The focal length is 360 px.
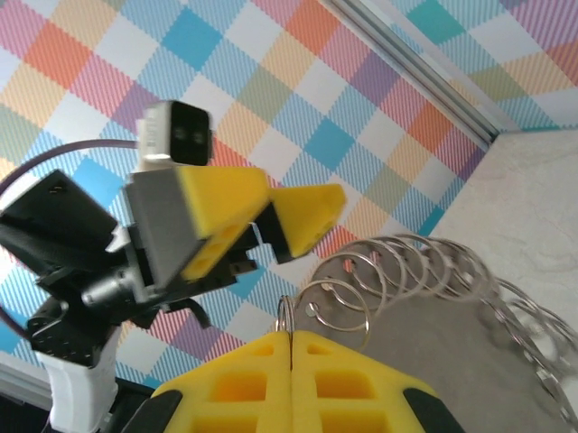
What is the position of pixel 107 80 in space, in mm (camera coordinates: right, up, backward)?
(-339, 263, -675)

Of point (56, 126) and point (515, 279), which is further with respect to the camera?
point (56, 126)

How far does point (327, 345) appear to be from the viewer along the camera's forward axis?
81 mm

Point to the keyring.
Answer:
(406,271)

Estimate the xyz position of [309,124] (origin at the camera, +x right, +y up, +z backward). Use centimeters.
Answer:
(5.3, 20.1, -76.2)

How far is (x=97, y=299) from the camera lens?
0.880ft

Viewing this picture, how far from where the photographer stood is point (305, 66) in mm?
739

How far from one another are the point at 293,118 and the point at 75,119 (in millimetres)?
429

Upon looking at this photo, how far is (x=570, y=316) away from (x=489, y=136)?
1.633ft

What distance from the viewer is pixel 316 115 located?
76.1 centimetres

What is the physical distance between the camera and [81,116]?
2.222ft

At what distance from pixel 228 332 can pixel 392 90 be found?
2.148 feet

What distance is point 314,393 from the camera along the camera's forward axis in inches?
2.48

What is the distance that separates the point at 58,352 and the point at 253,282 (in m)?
0.519

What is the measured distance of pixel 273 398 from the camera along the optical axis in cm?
6.1

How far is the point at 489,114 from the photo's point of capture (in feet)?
2.554

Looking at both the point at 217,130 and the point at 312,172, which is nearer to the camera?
the point at 217,130

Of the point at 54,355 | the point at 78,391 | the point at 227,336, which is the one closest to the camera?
the point at 54,355
